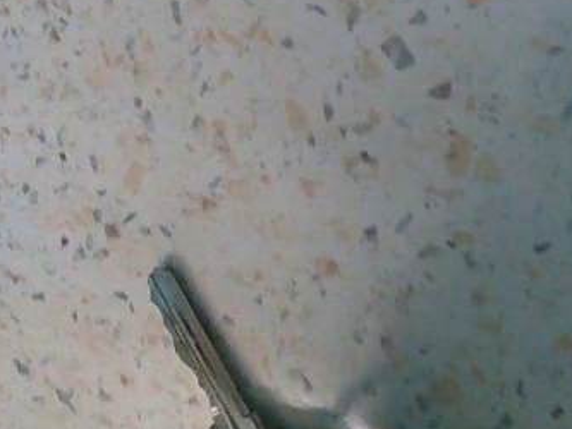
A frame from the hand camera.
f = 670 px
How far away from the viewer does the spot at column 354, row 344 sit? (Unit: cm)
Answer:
10.0 cm from the camera.
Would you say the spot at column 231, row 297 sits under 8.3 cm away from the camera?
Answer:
No.
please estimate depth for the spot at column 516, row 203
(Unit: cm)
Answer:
I'd say 8.5 cm.
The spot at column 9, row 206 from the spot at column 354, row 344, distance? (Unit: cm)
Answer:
About 7.1 cm, straight-line.
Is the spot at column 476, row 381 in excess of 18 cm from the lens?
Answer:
No.
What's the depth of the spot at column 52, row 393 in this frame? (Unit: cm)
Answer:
Around 13.4 cm.
